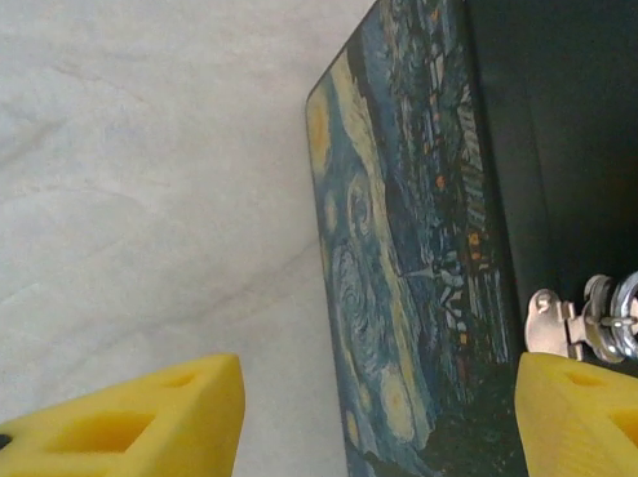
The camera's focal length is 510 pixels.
Input: How far would my fingertips travel in a straight line to get to the box at pixel (576, 110)? (in centimetres) Tell me briefly.
Output: 9.7 cm in a straight line.
